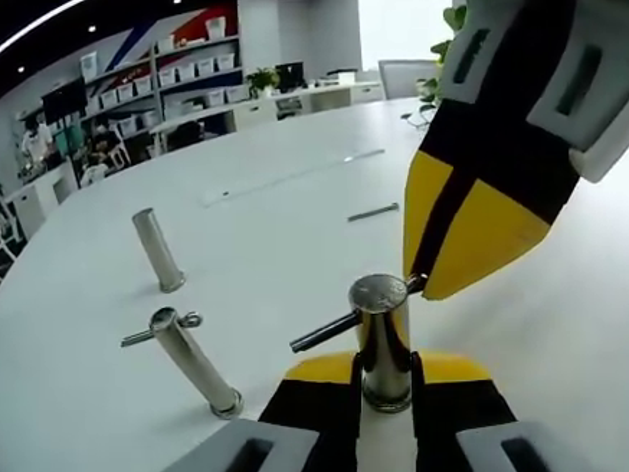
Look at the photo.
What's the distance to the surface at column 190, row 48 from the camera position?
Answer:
4.20 meters
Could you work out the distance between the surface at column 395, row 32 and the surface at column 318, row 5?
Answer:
2.38 meters
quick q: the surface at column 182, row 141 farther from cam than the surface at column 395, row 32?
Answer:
yes
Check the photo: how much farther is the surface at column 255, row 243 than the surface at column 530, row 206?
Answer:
0.20 meters
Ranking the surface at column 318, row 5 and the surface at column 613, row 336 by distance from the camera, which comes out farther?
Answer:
the surface at column 318, row 5
